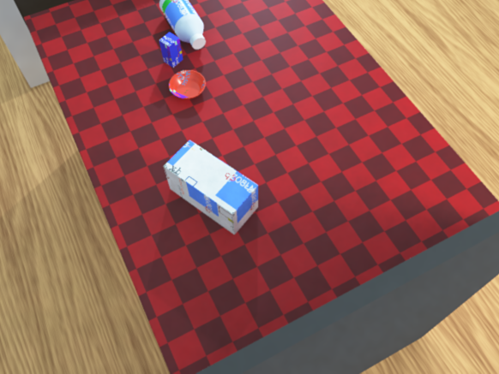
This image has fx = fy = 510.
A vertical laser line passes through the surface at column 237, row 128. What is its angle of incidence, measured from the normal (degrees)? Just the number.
0

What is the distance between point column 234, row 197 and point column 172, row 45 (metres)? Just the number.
0.381

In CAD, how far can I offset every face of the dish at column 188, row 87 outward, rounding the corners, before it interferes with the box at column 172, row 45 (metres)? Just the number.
0.034

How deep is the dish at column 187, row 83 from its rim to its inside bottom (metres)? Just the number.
0.018

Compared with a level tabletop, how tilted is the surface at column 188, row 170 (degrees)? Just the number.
0

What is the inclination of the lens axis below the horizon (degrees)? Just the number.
61

